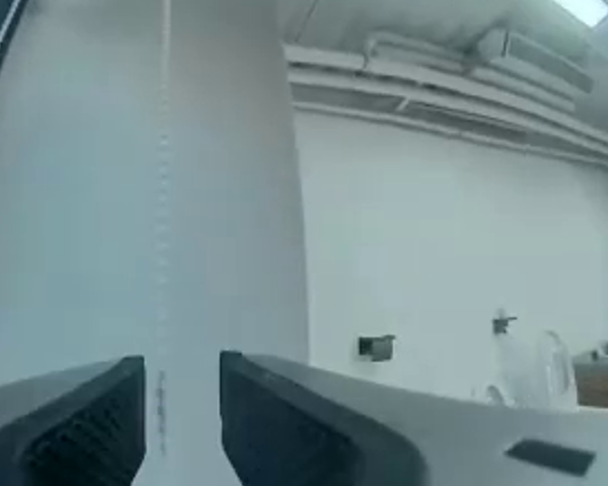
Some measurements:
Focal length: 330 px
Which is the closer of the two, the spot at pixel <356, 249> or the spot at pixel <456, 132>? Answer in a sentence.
Of the spot at pixel <356, 249> and the spot at pixel <456, 132>, the lower depth value goes to the spot at pixel <356, 249>.

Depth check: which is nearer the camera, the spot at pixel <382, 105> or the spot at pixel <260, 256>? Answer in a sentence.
In this photo, of the spot at pixel <382, 105> and the spot at pixel <260, 256>, the one closer to the camera is the spot at pixel <260, 256>.

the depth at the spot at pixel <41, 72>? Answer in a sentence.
In camera coordinates, the spot at pixel <41, 72> has a depth of 0.16 m.

